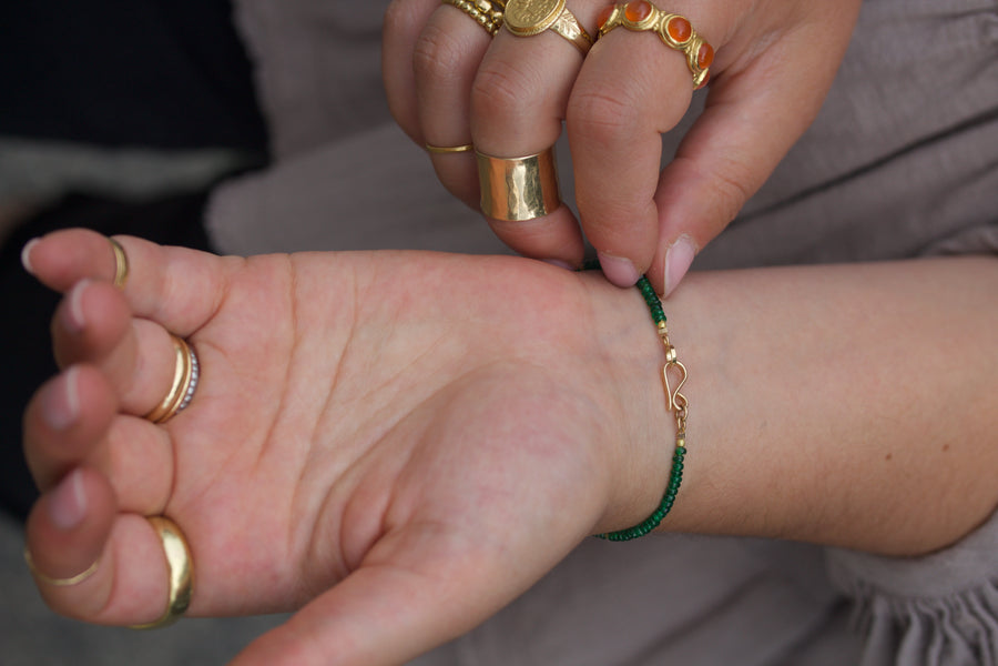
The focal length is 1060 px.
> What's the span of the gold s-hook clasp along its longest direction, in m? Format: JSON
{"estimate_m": 0.018}
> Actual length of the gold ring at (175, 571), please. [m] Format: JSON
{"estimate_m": 0.019}
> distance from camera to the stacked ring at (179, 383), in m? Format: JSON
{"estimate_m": 0.212}
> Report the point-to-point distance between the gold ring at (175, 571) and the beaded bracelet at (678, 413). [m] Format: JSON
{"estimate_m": 0.113}
